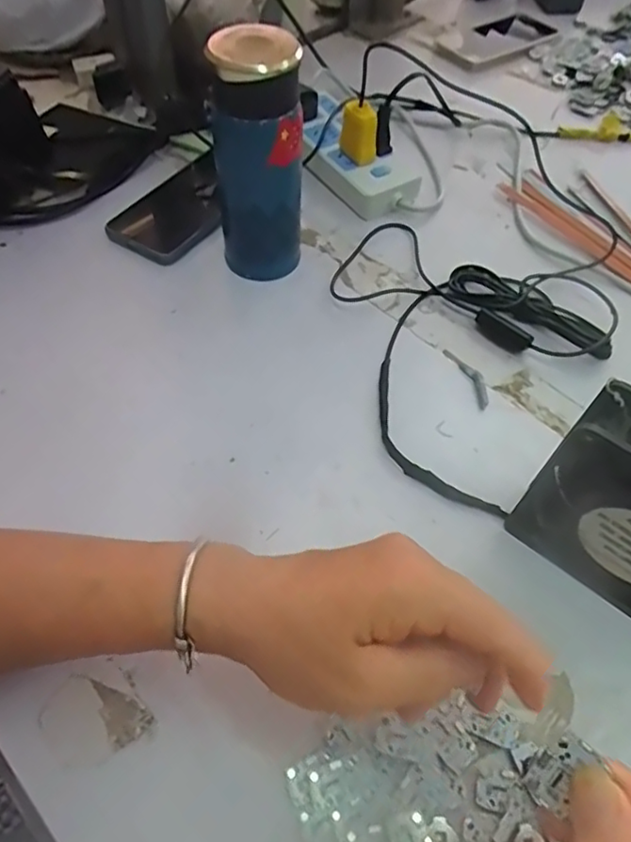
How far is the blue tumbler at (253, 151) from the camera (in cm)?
43.4
